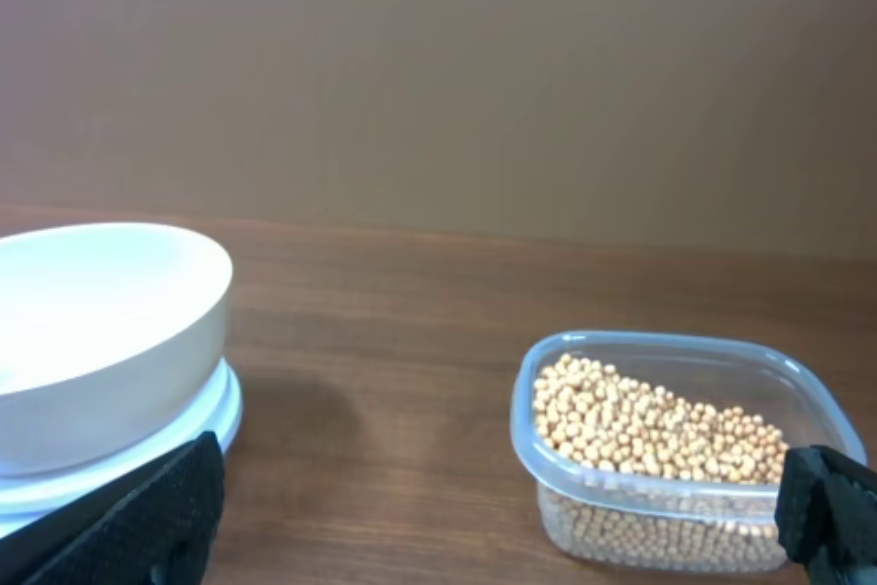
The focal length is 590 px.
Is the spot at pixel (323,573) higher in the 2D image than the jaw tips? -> no
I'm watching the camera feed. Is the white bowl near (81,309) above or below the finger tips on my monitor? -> above
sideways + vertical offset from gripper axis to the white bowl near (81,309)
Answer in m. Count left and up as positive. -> (+0.267, -0.110)
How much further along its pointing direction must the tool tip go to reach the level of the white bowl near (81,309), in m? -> 0.241
